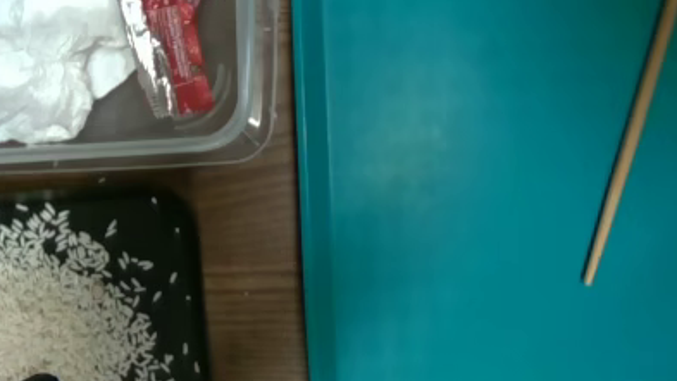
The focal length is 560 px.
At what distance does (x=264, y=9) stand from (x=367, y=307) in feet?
0.560

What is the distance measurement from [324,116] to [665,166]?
196mm

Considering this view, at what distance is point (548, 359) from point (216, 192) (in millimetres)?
212

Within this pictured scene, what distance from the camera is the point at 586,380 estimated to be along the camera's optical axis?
12.68 inches

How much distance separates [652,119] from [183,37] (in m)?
0.257

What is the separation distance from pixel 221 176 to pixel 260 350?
100 mm

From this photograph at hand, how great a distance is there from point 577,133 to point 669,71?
6.3 cm

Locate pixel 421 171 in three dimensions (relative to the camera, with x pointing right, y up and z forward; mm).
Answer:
(45, 10, 310)

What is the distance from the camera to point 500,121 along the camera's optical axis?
31.1 centimetres

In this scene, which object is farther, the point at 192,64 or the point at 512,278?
the point at 512,278

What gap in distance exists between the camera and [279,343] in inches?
12.30

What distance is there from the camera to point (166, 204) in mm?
302

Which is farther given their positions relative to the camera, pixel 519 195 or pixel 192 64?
pixel 519 195

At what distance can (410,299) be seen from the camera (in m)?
0.313

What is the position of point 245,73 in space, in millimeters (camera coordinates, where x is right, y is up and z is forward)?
(-48, 60, 291)

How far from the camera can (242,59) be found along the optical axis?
0.293 meters

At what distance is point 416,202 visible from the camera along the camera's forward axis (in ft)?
1.018

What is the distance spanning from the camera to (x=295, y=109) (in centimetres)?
30.4

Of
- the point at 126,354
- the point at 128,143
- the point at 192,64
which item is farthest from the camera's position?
the point at 126,354

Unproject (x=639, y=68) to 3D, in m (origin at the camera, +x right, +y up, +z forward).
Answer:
(0.169, 0.069, 0.315)

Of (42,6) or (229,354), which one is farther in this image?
(229,354)

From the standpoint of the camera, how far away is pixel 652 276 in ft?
1.054

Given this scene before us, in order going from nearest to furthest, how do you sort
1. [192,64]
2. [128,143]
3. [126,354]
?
[192,64] < [128,143] < [126,354]
